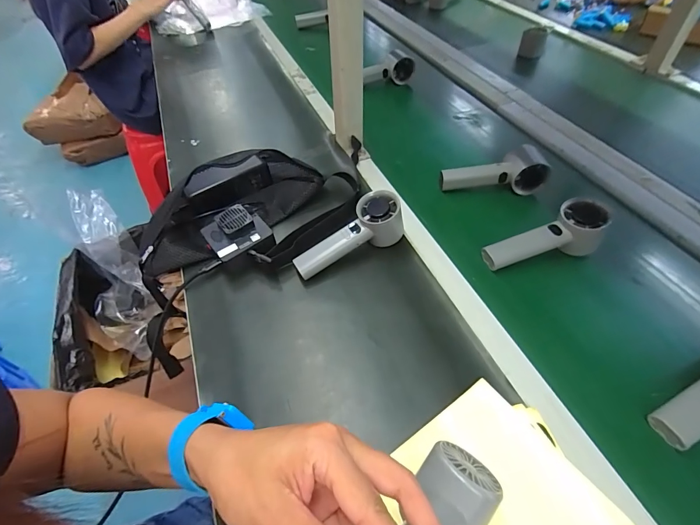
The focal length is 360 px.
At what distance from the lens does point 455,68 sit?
0.841m

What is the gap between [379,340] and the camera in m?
0.411

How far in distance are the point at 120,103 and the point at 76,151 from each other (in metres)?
1.089

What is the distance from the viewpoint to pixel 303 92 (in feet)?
2.662

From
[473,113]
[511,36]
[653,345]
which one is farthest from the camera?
[511,36]

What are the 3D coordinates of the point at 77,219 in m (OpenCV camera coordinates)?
(-0.654, -0.104, 0.863)

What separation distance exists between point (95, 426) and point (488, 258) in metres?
0.442

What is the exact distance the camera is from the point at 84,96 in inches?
71.90

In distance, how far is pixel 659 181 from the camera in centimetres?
56.4

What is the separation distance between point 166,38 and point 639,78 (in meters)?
1.281

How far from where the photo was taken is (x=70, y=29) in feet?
3.256

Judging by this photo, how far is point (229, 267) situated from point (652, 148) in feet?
2.837

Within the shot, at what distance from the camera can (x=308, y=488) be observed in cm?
18.5

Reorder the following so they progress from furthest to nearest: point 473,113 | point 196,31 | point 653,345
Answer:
point 196,31, point 473,113, point 653,345

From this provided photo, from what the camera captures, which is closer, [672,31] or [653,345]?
[653,345]

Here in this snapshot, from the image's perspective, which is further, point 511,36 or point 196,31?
point 196,31

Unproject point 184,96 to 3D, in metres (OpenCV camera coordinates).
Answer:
(-0.396, -0.397, 0.863)

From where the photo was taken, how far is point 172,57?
3.454 ft

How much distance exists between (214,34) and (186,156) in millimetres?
651

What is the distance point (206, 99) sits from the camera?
84.1 cm

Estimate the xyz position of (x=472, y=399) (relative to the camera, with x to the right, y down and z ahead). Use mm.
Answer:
(116, 130, 341)

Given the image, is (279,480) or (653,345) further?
(653,345)

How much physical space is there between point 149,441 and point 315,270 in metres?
0.260
